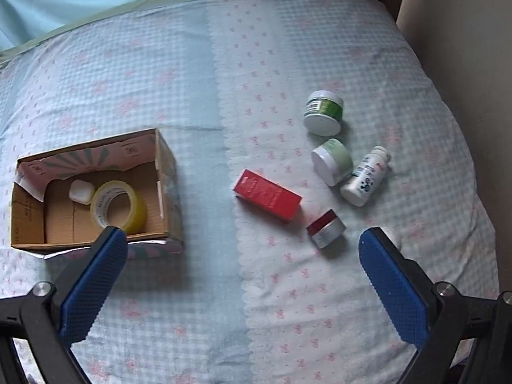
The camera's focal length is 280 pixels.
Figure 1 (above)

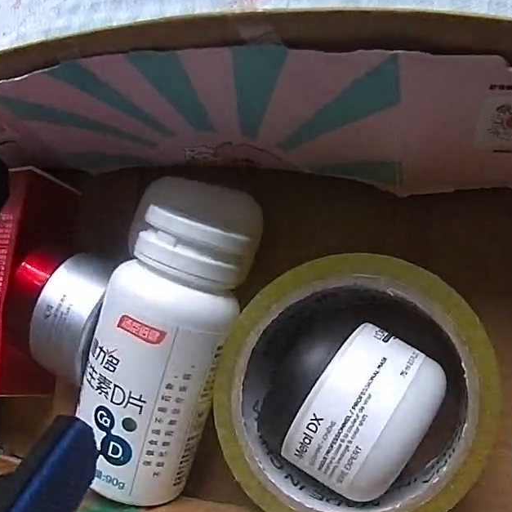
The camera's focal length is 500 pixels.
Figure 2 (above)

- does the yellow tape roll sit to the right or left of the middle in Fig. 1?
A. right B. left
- B
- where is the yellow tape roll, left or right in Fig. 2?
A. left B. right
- B
